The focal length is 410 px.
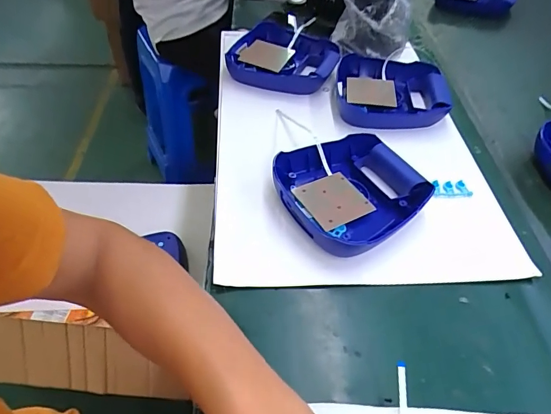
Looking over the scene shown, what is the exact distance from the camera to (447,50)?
940 millimetres

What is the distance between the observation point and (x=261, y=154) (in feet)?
2.73

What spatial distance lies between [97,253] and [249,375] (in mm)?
168

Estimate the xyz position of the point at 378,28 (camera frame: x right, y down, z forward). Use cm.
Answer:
(16.9, -29.3, 68.1)

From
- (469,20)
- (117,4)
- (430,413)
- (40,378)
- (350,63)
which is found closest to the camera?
(430,413)

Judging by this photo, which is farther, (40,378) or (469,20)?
(469,20)

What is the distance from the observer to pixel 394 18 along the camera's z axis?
70.1 centimetres

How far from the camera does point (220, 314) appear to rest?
0.35m

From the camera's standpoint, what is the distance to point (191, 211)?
115.5 cm

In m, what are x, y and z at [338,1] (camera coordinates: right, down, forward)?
(0.132, -0.431, 0.869)

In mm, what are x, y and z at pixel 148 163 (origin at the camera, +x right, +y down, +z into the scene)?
(-487, -165, 1583)

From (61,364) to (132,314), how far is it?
0.66 metres

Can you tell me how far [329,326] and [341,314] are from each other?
19 mm

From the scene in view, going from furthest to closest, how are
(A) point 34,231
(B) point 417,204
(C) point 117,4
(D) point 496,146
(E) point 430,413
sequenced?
1. (C) point 117,4
2. (D) point 496,146
3. (B) point 417,204
4. (E) point 430,413
5. (A) point 34,231

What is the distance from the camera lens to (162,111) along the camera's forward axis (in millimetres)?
1296

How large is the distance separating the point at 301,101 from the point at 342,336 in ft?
1.39

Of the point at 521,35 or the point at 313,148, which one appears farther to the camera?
the point at 521,35

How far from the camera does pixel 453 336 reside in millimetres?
426

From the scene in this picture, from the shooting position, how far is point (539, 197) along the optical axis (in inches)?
22.59

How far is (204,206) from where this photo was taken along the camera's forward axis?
113.7cm

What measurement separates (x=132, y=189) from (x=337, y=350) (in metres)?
0.88

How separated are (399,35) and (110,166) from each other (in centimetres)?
136.8

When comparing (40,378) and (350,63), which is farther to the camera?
(40,378)
